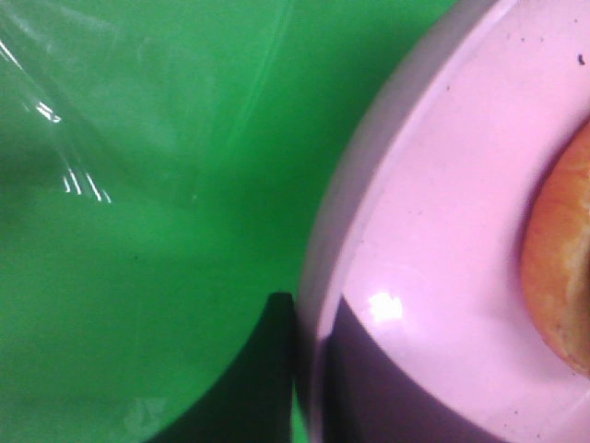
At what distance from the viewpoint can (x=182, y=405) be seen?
231 millimetres

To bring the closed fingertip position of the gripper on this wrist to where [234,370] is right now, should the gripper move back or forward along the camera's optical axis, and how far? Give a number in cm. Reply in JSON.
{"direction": "back", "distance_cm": 4.1}

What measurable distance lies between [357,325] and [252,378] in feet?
0.107

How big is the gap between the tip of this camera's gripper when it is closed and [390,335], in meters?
0.028

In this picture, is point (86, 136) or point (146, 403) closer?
point (86, 136)

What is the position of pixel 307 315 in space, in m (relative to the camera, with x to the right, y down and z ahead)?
(0.003, 0.023, 0.098)

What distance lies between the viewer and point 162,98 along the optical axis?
7.04 inches

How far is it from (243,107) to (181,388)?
13.9 cm

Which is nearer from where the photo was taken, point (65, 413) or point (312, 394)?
point (312, 394)

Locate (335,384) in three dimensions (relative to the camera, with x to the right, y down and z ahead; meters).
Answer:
(0.007, 0.033, 0.085)

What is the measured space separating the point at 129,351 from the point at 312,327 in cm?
14.2

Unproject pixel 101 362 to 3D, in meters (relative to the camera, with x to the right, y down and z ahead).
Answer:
(-0.084, 0.069, 0.202)

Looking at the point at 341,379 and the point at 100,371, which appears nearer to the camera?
the point at 341,379

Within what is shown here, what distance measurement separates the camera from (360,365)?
84mm

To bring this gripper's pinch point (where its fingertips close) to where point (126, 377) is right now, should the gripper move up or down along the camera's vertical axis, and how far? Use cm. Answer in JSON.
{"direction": "down", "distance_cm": 4.7}

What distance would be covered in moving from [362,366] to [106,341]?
0.500ft

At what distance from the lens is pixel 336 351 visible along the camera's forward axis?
89mm

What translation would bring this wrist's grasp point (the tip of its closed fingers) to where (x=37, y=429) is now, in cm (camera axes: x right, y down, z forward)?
(-11.0, 6.4, 7.7)

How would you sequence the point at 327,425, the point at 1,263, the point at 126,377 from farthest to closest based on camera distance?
the point at 126,377, the point at 1,263, the point at 327,425

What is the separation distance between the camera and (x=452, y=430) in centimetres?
6.5

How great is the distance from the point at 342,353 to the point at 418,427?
0.082ft

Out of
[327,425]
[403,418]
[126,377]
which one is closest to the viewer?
[403,418]

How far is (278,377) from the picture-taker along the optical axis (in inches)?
3.12

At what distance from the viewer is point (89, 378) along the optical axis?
0.202 metres

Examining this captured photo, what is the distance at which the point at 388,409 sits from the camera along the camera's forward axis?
0.069 metres

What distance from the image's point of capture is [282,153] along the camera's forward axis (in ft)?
0.699

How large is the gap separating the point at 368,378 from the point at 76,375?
0.165 m
